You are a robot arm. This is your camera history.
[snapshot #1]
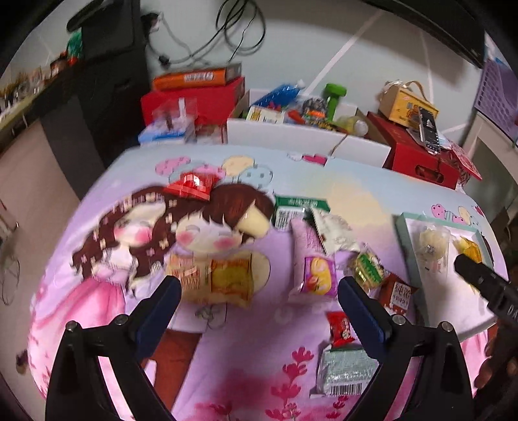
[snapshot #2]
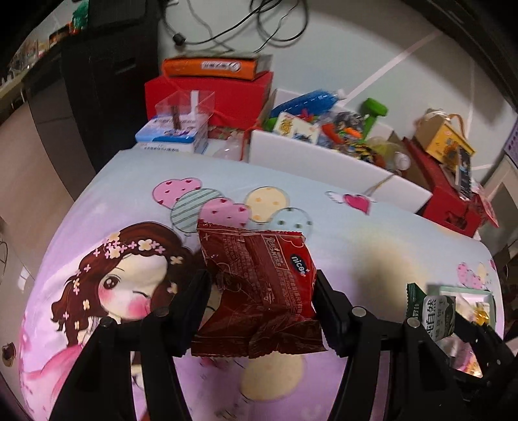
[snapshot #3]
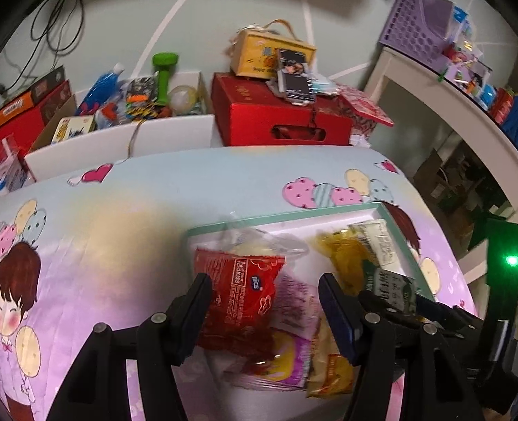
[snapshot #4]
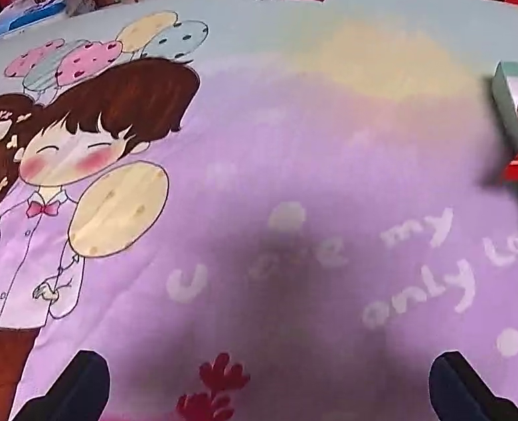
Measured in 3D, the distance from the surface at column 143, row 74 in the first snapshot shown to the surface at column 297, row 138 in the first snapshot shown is 0.571 m.
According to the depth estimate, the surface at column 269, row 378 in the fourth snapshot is 0.172 m from the camera.
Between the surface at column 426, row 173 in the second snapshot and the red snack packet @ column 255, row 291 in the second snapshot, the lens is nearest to the red snack packet @ column 255, row 291 in the second snapshot.
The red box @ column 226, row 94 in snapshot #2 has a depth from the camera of 0.371 m.
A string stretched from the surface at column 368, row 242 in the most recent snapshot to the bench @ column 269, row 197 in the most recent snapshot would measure 0.060 m.
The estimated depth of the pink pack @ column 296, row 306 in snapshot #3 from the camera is 0.145 m.
